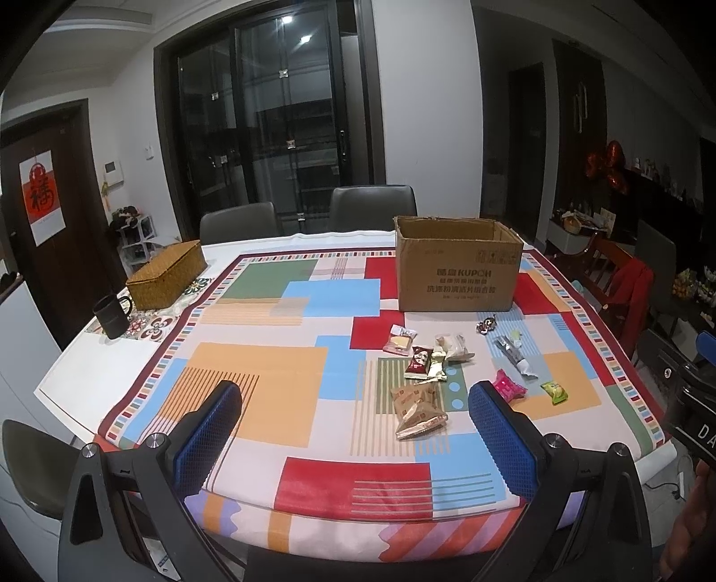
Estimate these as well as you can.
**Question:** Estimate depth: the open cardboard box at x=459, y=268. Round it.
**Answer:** Depth: 46 centimetres.

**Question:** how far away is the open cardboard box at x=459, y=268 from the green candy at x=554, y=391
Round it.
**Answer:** Somewhere around 27 centimetres.

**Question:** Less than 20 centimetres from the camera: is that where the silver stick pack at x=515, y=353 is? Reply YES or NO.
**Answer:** NO

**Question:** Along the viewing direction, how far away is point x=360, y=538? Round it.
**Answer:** It's 21 centimetres away.

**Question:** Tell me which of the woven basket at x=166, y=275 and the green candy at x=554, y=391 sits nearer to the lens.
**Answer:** The closer one is the green candy.

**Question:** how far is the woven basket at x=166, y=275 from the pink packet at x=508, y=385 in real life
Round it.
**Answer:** The distance is about 80 centimetres.

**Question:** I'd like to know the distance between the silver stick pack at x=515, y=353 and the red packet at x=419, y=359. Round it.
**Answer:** Best guess: 17 centimetres.

